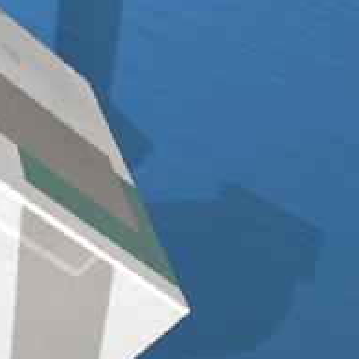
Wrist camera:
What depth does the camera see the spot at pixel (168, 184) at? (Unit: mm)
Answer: 243 mm.
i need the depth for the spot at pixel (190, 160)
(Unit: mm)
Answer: 240 mm from the camera.
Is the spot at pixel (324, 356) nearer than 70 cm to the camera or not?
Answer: yes
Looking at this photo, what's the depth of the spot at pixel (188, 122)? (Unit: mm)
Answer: 233 mm from the camera.
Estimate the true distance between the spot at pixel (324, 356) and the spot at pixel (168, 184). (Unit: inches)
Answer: Close to 4.2 in.
